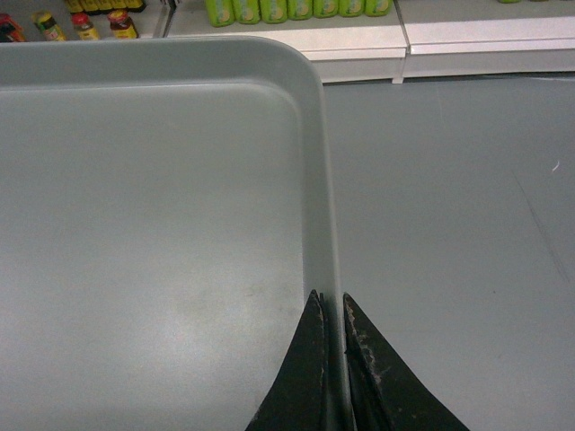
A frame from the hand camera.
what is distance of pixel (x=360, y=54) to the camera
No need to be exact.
About 125 cm.

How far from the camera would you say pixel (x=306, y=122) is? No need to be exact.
About 13 cm.

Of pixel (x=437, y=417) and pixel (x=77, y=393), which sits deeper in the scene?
Pixel (x=77, y=393).

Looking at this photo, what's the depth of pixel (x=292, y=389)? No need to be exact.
About 7 cm.

